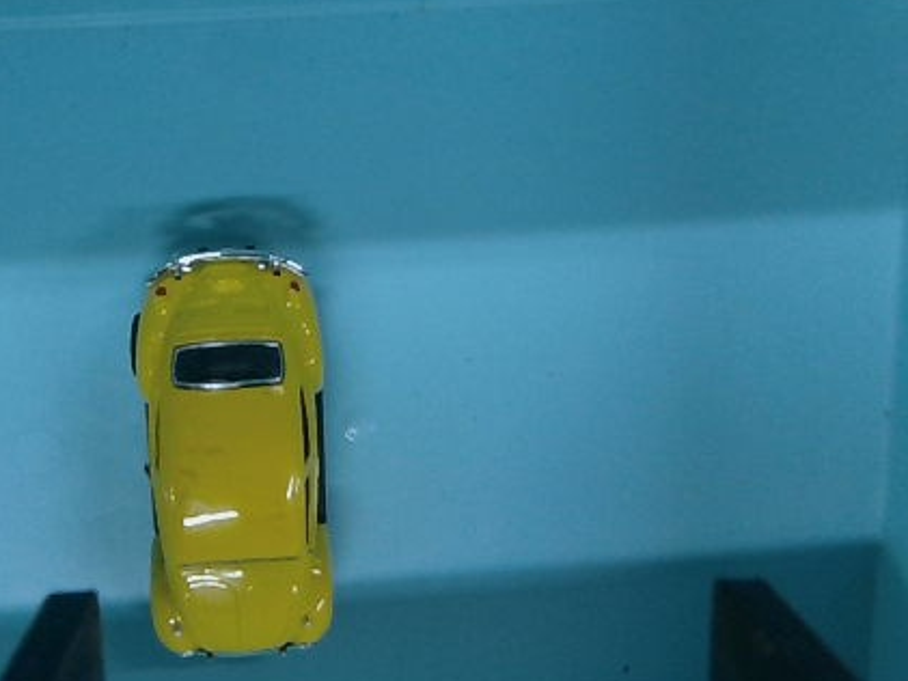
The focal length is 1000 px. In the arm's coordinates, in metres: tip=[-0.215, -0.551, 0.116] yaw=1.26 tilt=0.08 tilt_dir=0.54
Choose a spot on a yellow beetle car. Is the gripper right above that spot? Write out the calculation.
Yellow beetle car: at (227, 365)
Where the gripper would land: (347, 406)
Gap right in the picture ≈ -0.029 m
Gap up in the picture ≈ 0.023 m
Picture right, in the arm's axes = (cos(yaw), sin(yaw)) = (cos(1.26), sin(1.26)) = (0.306, 0.952)
Picture up, in the arm's axes = (-sin(yaw), cos(yaw)) = (-0.952, 0.306)
Move = gap right × picture right + gap up × picture up = -0.029 × (0.306, 0.952) + 0.023 × (-0.952, 0.306) = (-0.031, -0.021) m
Target = tip + move = (-0.215, -0.551) + (-0.031, -0.021) = (-0.246, -0.572) m
Distance to move = √((-0.031)² + (-0.021)²) = 0.037 m
Lined up (within 0.02 m)? 0.037 ≥ 0.02, so no
